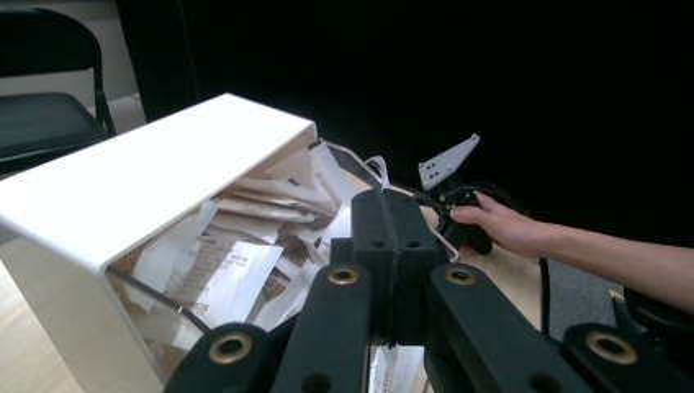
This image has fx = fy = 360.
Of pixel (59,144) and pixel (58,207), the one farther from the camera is pixel (59,144).
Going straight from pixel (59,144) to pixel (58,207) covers 1152 mm.
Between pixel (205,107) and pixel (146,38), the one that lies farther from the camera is pixel (146,38).
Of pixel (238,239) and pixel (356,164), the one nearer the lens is pixel (238,239).
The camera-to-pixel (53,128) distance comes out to 1042 mm.
